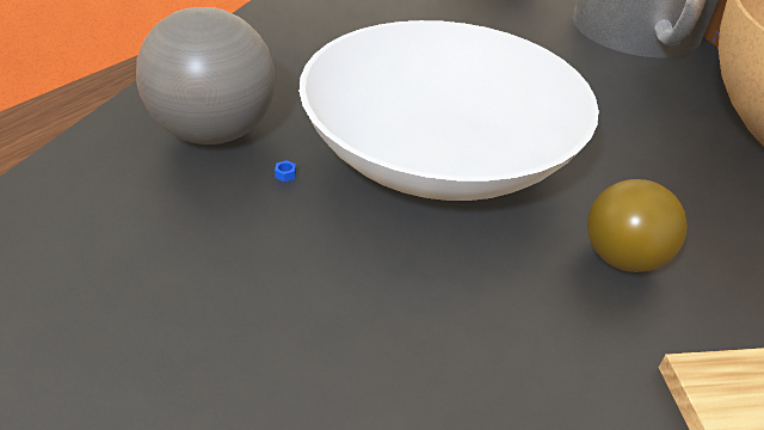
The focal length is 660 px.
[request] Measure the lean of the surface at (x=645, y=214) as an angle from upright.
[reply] Approximately 54°.
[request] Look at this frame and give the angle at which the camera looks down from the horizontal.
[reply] Approximately 42°.
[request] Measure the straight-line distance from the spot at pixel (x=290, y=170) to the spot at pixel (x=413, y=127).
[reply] Approximately 3 inches.
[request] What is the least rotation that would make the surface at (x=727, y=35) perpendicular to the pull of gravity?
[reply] Approximately 82°.
